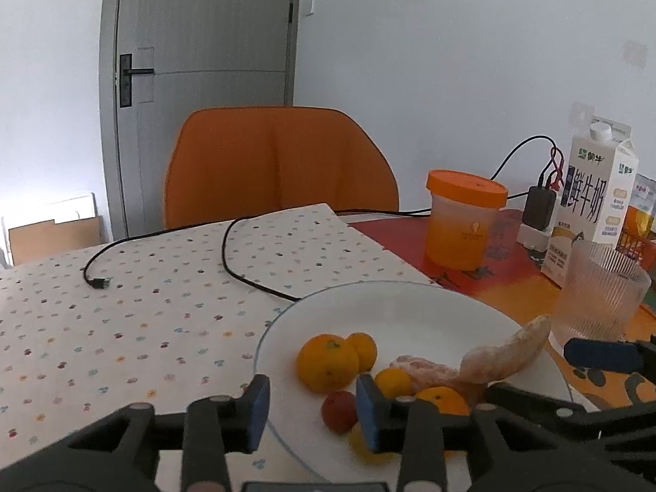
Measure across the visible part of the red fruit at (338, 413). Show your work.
True size ≈ 2.5 cm
Edge pixels: (335, 392), (341, 435)
Apparent size = √((341 - 335)² + (435 - 392)²) = 43 px
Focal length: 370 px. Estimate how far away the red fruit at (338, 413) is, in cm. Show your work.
Distance from the camera = focal length · true size / apparent size = 370 · 2.5 / 43 = 21.5 cm
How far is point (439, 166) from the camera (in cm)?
97.1
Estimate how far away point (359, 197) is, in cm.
73.2
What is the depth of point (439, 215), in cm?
41.7
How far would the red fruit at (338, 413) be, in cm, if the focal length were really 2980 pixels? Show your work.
Distance from the camera = focal length · true size / apparent size = 2980 · 2.5 / 43 = 173.3 cm
